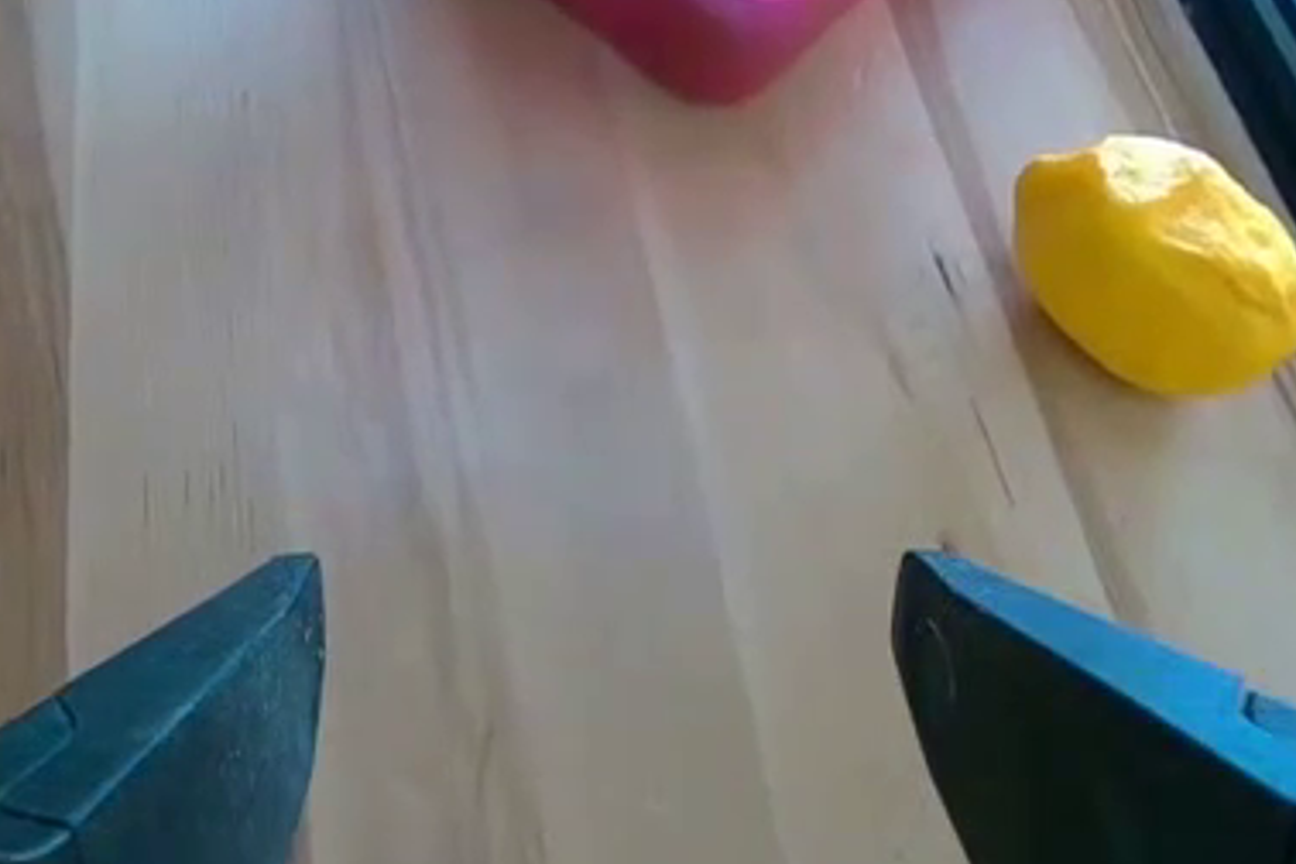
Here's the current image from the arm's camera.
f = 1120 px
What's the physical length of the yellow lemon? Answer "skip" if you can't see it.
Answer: Probably 6.7 cm.
